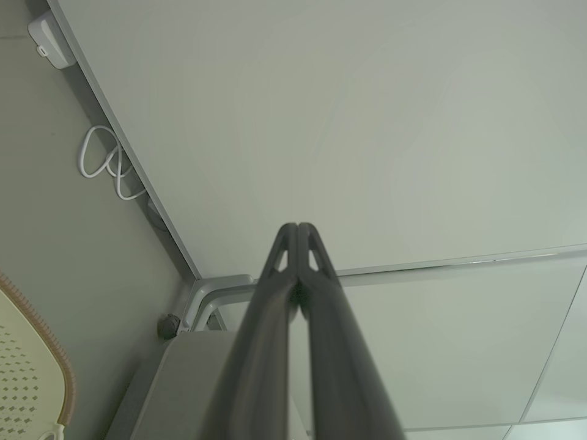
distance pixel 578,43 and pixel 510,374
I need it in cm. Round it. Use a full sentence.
As the crow flies, pixel 578,43 to pixel 510,374 is 108 cm.

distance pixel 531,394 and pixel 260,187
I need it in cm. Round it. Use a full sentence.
As the crow flies, pixel 531,394 to pixel 260,187 is 133 cm.

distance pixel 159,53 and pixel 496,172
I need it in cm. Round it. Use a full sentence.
As the crow flies, pixel 159,53 to pixel 496,172 is 76 cm.

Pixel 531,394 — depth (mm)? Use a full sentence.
The distance from the camera to pixel 531,394 is 1106 mm.

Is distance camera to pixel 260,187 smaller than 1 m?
yep

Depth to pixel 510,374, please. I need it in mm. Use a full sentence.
The range from the camera to pixel 510,374 is 1037 mm.

